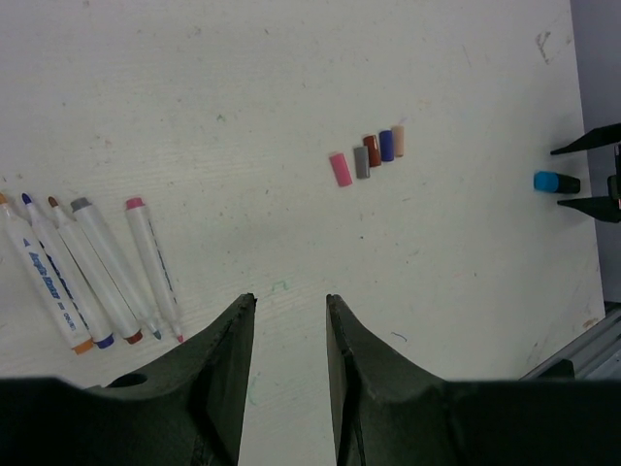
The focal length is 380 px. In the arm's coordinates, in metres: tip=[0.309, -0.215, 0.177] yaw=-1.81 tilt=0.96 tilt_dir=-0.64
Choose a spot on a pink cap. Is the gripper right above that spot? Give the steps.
Pink cap: pixel (340, 164)
Going straight down, the gripper lands at: (200, 269)
Gap right in the picture ≈ 0.124 m
Gap up in the picture ≈ 0.093 m
Picture right, in the arm's axes = (cos(yaw), sin(yaw)) = (cos(-1.81), sin(-1.81)) = (-0.237, -0.972)
Picture up, in the arm's axes = (-sin(yaw), cos(yaw)) = (0.972, -0.237)
Move = gap right × picture right + gap up × picture up = 0.124 × (-0.237, -0.972) + 0.093 × (0.972, -0.237) = (0.061, -0.143) m
Goal = tip + move = (0.309, -0.215) + (0.061, -0.143) = (0.370, -0.358) m
Length of the move = √(0.061² + (-0.143)²) = 0.155 m
Lined up (within 0.02 m)? 0.155 ≥ 0.02, so no
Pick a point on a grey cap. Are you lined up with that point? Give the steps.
Grey cap: pixel (361, 152)
Going straight down, the gripper lands at: (200, 269)
Gap right in the picture ≈ 0.149 m
Gap up in the picture ≈ 0.106 m
Picture right, in the arm's axes = (cos(yaw), sin(yaw)) = (cos(-1.81), sin(-1.81)) = (-0.237, -0.972)
Picture up, in the arm's axes = (-sin(yaw), cos(yaw)) = (0.972, -0.237)
Move = gap right × picture right + gap up × picture up = 0.149 × (-0.237, -0.972) + 0.106 × (0.972, -0.237) = (0.068, -0.170) m
Goal = tip + move = (0.309, -0.215) + (0.068, -0.170) = (0.377, -0.385) m
Length of the move = √(0.068² + (-0.170)²) = 0.183 m
Lined up (within 0.02 m)? 0.183 ≥ 0.02, so no
